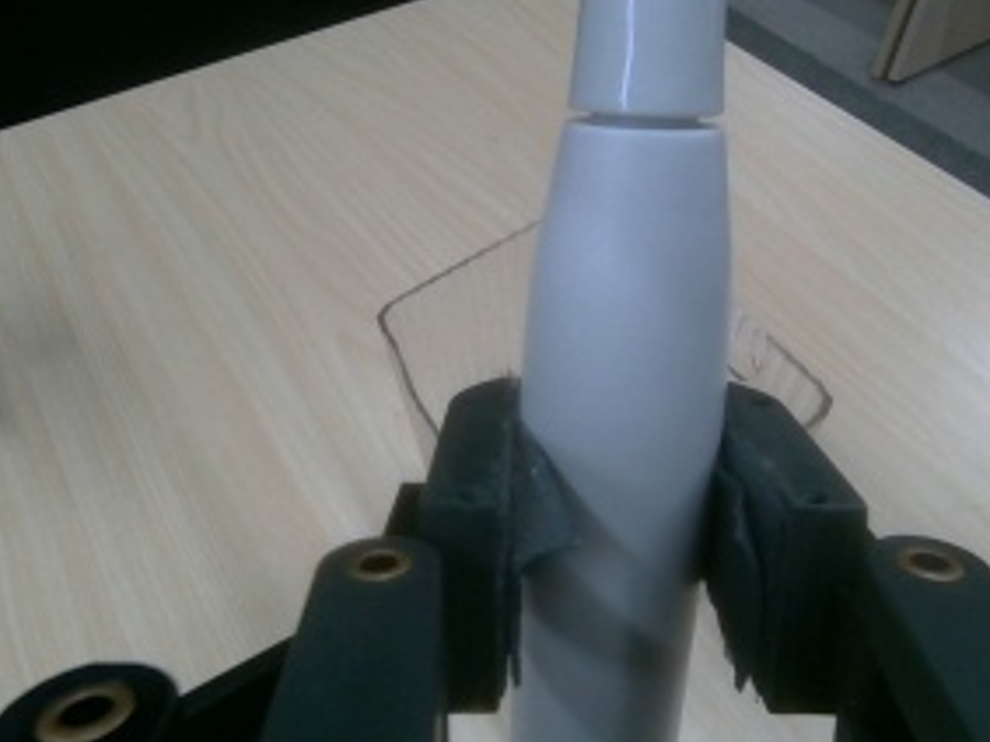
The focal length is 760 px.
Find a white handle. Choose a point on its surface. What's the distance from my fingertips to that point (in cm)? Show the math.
Where the fingertips would meet: pixel (597, 446), depth ≈ 11.2 cm
White handle: pixel (620, 407), depth ≈ 8.3 cm
Ahead = object depth - fingertip depth = 8.3 - 11.2 = -2.9 cm
Right of the fingertips ≈ 0.0 cm
Down from the fingertips ≈ -0.6 cm
Total distance = sqrt(ahead^2 + right^2 + down^2) = sqrt((-2.9)^2 + 0.0^2 + (-0.6)^2) = 3.0 cm
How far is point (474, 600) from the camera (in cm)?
7.4
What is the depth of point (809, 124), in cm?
48.5
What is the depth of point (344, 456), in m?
0.329
